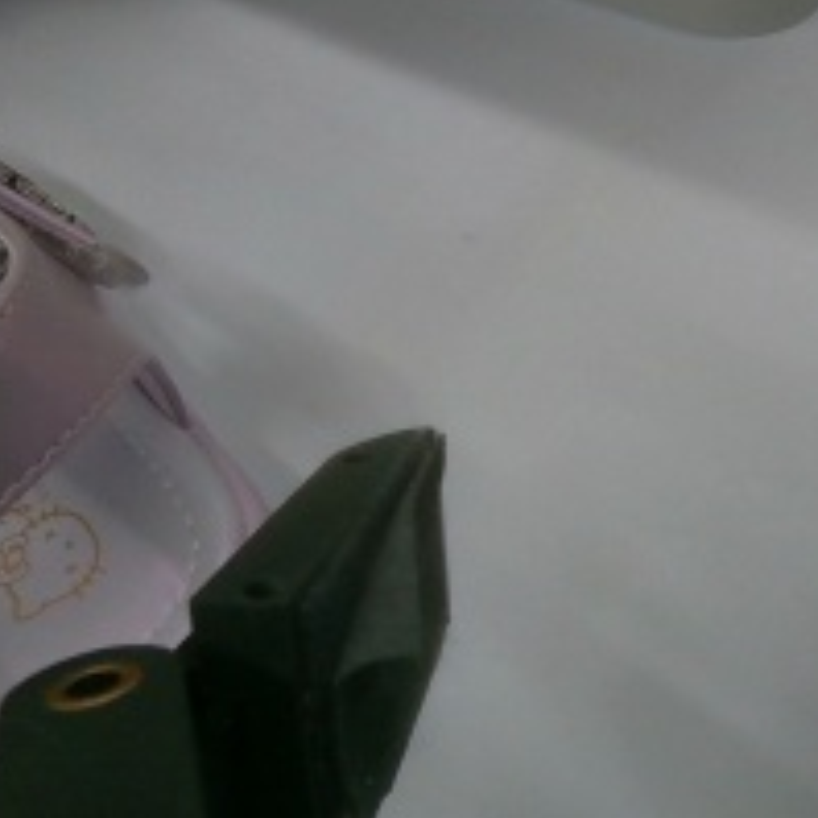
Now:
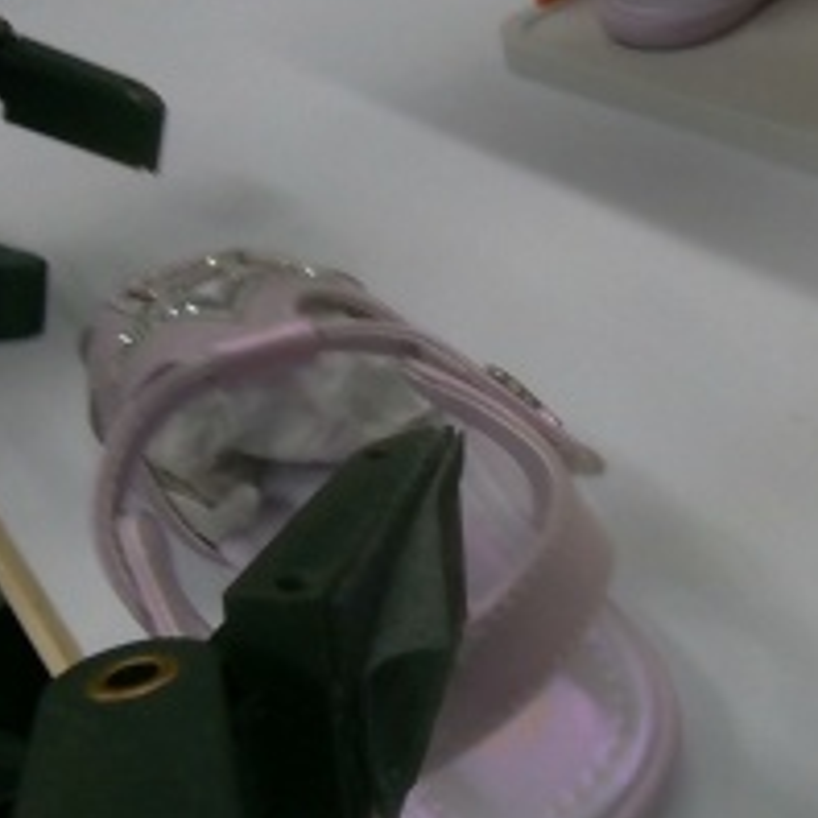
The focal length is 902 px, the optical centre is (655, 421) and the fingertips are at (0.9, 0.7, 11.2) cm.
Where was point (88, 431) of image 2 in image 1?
out of view
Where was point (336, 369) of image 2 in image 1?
out of view
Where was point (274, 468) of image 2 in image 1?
out of view
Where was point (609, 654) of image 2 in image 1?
[188, 495]
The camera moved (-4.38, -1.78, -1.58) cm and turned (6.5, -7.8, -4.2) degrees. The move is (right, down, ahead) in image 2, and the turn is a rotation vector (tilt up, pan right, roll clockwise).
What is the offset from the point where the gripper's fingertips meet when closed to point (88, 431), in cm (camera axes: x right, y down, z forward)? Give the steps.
Match in image 1: out of view, so can't triangulate
Depth ~ 23.5 cm
Right of the camera = (x - centre x) * depth / focal length = (88 - 655) * 23.5 / 902 = -14.8 cm
Down from the camera = (y - centre y) * depth / focal length = (431 - 421) * 23.5 / 902 = 0.3 cm
From the fingertips = (right, down, depth) - fingertips = (-14.8, 0.3, 23.5) - (0.9, 0.7, 11.2) = (-15.7, -0.4, 12.3) cm
Between the fingers? no
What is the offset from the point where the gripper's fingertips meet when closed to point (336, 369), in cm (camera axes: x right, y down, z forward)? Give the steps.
Match in image 1: out of view, so can't triangulate
Depth ~ 17.4 cm
Right of the camera = (x - centre x) * depth / focal length = (336 - 655) * 17.4 / 902 = -6.2 cm
Down from the camera = (y - centre y) * depth / focal length = (369 - 421) * 17.4 / 902 = -1.0 cm
From the fingertips = (right, down, depth) - fingertips = (-6.2, -1.0, 17.4) - (0.9, 0.7, 11.2) = (-7.1, -1.7, 6.2) cm
Between the fingers? no
